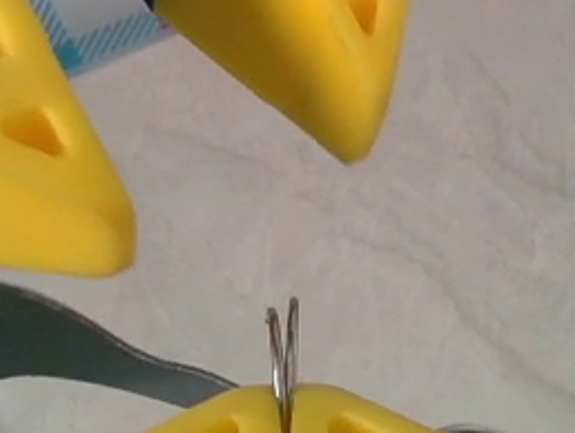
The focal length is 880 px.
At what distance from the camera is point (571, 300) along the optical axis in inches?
23.53

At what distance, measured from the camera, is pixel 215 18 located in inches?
5.45

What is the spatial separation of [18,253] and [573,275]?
554 mm

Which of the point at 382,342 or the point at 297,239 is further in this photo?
the point at 297,239

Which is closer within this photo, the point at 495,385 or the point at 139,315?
the point at 495,385

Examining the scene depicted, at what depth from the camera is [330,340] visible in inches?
24.10

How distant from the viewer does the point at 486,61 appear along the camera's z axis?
2.365ft

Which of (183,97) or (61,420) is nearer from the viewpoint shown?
(61,420)

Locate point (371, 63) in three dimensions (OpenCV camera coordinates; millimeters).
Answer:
(11, -19, 109)

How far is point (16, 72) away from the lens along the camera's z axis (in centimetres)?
9.2

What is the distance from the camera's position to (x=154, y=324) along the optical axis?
2.111 feet

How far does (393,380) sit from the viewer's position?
0.590 m

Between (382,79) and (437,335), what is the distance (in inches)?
19.98

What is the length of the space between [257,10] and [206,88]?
2.125 feet

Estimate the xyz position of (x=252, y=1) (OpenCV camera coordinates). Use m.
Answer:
(-0.005, -0.031, 0.125)

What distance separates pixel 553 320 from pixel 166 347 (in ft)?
0.872

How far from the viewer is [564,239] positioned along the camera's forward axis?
622 mm
